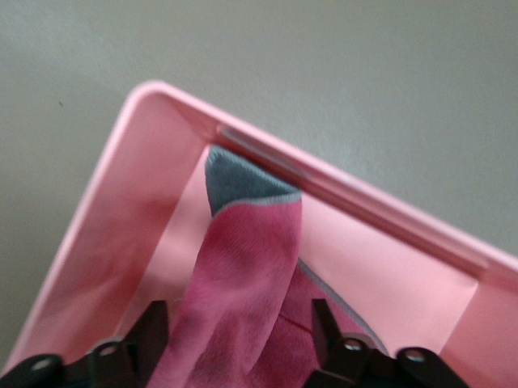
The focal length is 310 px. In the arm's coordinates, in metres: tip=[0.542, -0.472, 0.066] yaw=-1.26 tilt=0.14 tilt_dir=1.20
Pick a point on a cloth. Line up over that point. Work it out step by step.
Cloth: at (241, 323)
Where the gripper would land: (246, 294)
Offset right in the image ≈ -0.002 m
Offset up in the image ≈ -0.017 m
Image right, in the arm's axes = (cos(yaw), sin(yaw)) = (cos(-1.26), sin(-1.26)) = (0.306, -0.952)
Image up, in the arm's axes = (-sin(yaw), cos(yaw)) = (0.952, 0.306)
Move = offset right × image right + offset up × image up = -0.002 × (0.306, -0.952) + (-0.017) × (0.952, 0.306) = (-0.017, -0.003) m
New position = tip + move = (0.542, -0.472) + (-0.017, -0.003) = (0.525, -0.475) m
Length of the move = √((-0.017)² + (-0.003)²) = 0.017 m
Lined up to begin with (within 0.02 m)? 0.017 < 0.02, so yes
